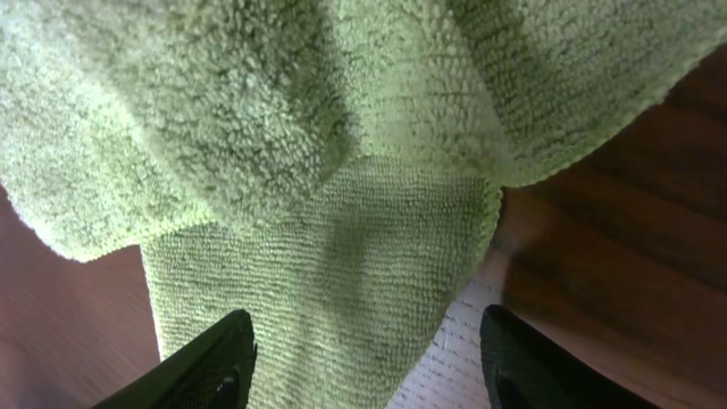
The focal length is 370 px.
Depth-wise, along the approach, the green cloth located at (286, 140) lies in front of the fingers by 0.6 cm.
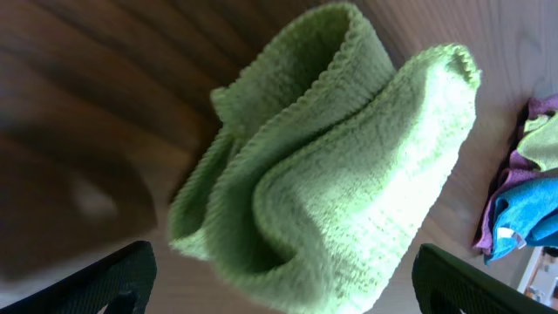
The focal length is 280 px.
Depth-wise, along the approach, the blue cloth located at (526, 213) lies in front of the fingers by 22.8 cm.
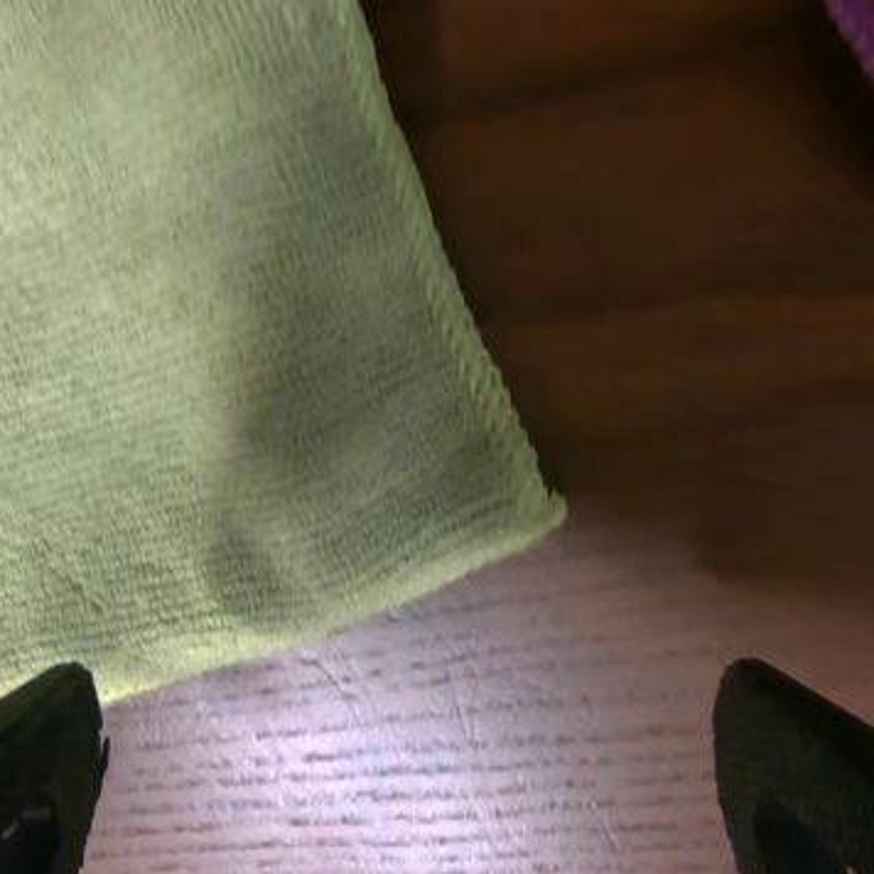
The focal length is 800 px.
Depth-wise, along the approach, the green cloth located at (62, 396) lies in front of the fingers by 4.5 cm.
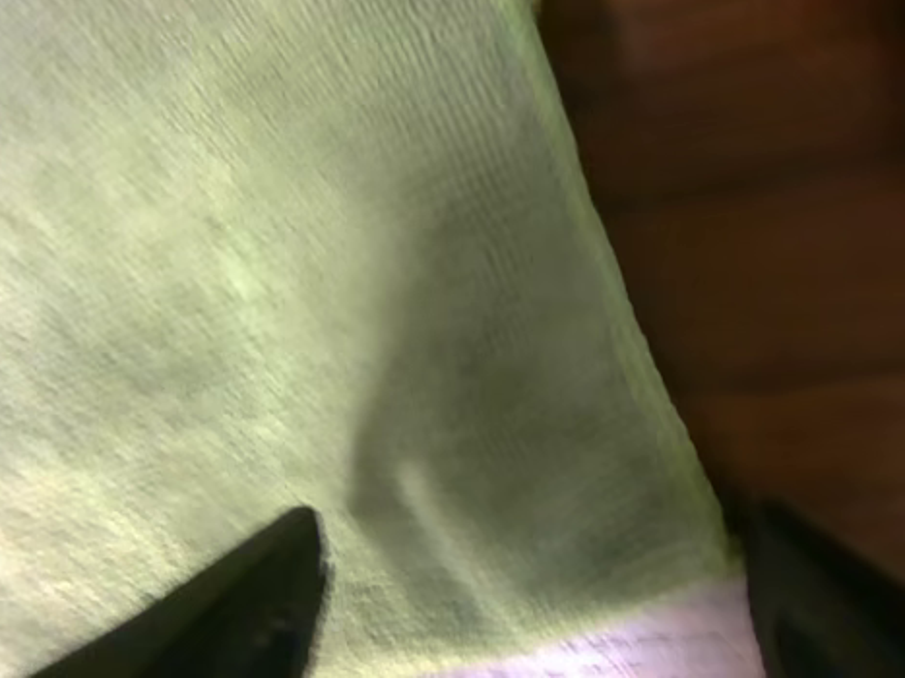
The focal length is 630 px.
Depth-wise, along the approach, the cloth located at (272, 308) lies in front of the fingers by 2.9 cm.
